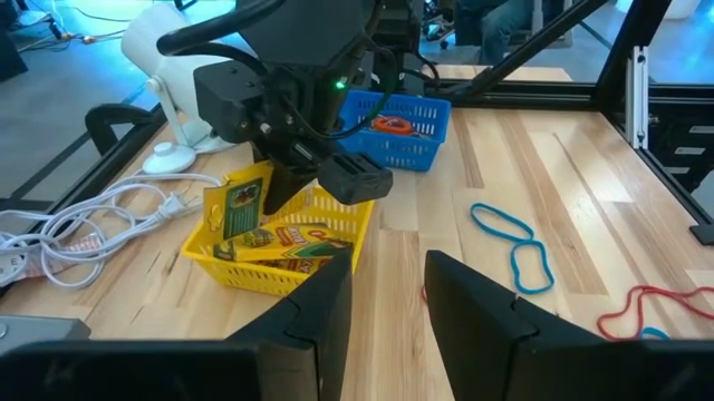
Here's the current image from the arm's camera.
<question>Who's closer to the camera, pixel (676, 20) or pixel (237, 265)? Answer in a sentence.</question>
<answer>I'd say pixel (237, 265).</answer>
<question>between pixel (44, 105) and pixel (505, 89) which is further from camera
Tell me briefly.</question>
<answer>pixel (44, 105)</answer>
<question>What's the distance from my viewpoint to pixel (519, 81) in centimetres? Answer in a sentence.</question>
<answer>It's about 64.2cm away.</answer>
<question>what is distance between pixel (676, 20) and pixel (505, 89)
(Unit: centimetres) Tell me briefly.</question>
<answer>About 411.5cm apart.</answer>
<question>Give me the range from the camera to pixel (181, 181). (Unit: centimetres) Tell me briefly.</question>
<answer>47.2cm from the camera.</answer>
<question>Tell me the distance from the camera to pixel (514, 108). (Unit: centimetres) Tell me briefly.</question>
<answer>Estimated at 60.9cm.</answer>
